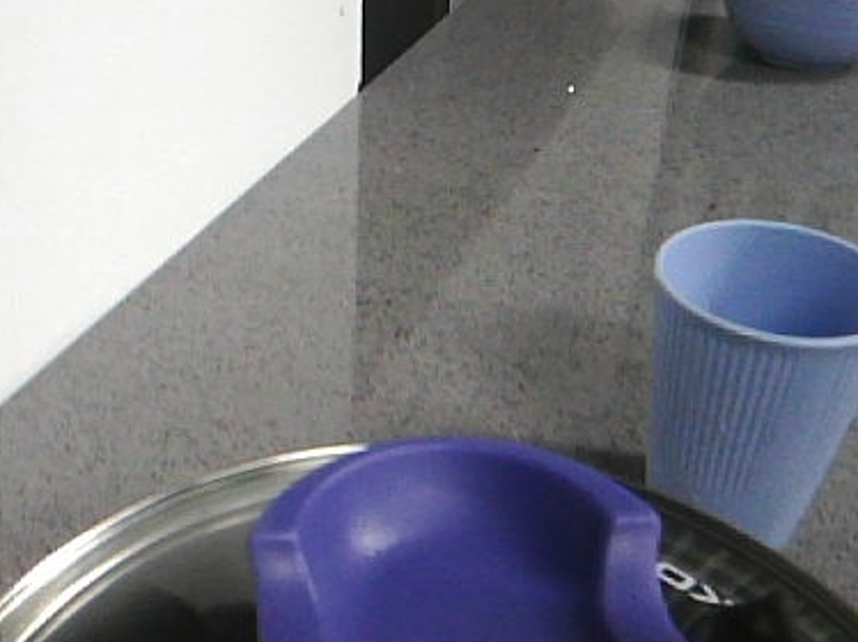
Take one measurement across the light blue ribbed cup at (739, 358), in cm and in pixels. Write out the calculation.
Actual size ≈ 7.4 cm
Opposite edges: (657, 318), (854, 415)
Size in the image = √((854 − 657)² + (415 − 318)²) = 220 px
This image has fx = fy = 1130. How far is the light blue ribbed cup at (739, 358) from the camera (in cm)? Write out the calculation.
Depth = focal length × actual size / size in the image = 1130 × 7.4 / 220 = 38.0 cm
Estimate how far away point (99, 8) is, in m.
0.488
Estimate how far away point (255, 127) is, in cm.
66.3
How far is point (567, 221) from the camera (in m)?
0.653
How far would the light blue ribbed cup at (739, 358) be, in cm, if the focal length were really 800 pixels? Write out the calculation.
Depth = focal length × actual size / size in the image = 800 × 7.4 / 220 = 26.9 cm
